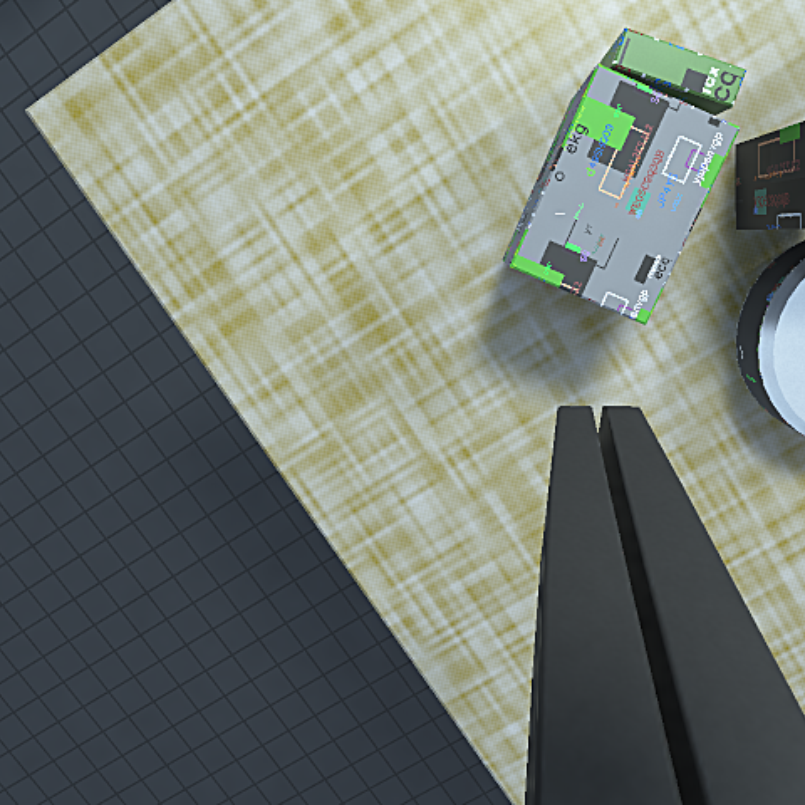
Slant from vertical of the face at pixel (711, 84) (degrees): 90°
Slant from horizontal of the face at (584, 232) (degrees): 0°
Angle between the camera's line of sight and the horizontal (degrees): 77°
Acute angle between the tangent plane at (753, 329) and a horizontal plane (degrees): 89°
